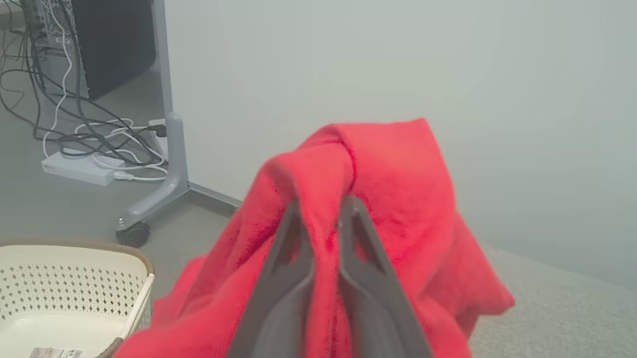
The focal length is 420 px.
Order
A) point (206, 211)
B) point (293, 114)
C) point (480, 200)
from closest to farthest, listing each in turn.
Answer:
point (480, 200) → point (293, 114) → point (206, 211)

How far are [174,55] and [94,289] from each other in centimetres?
45.6

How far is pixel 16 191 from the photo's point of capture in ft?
3.450

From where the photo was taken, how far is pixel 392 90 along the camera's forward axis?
26.46 inches

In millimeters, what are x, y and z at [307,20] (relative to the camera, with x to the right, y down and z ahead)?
(-18, -257, 686)

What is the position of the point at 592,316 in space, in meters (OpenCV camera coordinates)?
(0.225, 0.113, 0.337)

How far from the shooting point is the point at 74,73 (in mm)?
1408

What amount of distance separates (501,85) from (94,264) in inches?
27.17

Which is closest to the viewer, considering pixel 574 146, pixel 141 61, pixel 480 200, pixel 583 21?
pixel 583 21

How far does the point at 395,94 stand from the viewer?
0.672 m

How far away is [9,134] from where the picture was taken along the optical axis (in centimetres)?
128.4

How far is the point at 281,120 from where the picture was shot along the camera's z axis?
798 millimetres

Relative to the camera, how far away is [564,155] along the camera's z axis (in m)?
0.594

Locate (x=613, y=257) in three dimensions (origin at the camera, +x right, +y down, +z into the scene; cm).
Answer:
(44.9, 12.0, 62.5)

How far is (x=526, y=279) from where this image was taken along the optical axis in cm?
37.7

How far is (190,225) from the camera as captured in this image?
3.170 feet

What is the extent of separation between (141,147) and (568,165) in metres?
1.119

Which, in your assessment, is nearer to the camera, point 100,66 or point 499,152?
point 499,152

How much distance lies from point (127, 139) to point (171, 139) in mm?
438

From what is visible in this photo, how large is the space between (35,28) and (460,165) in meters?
1.390

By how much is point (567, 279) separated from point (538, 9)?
0.351 metres

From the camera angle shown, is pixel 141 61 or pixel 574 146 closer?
pixel 574 146

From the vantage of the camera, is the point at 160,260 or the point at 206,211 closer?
the point at 160,260
